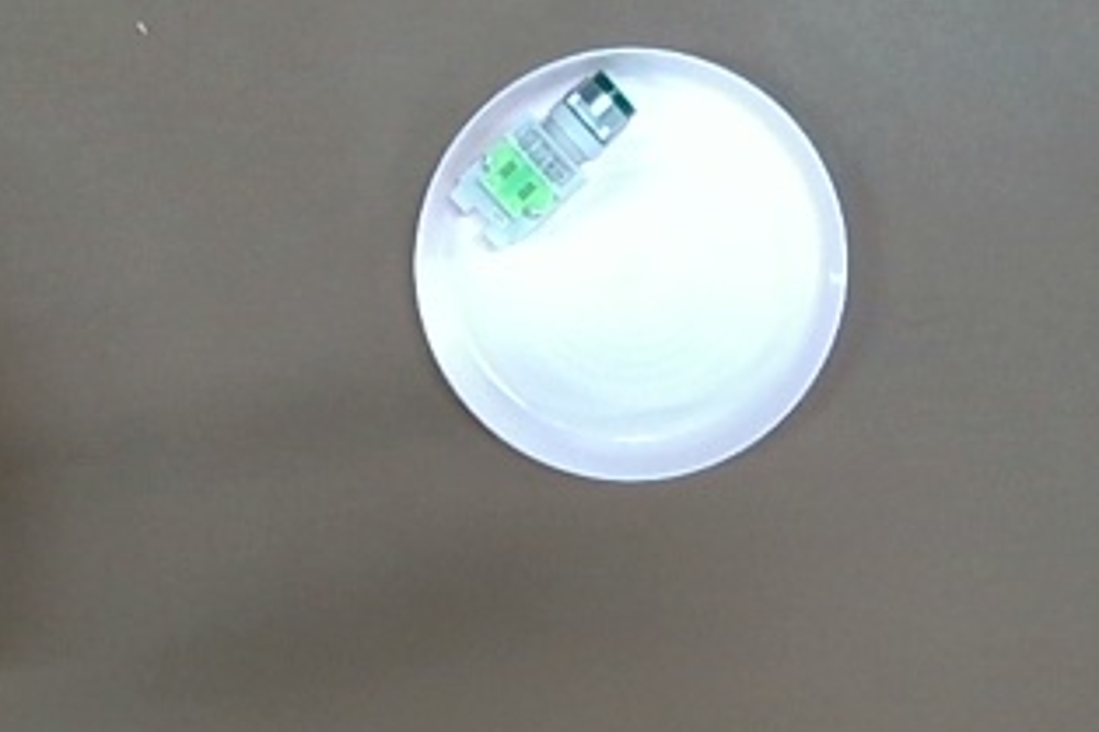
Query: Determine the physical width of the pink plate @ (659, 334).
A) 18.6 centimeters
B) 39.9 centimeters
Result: A
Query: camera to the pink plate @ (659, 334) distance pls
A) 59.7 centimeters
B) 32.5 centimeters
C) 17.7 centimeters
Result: A
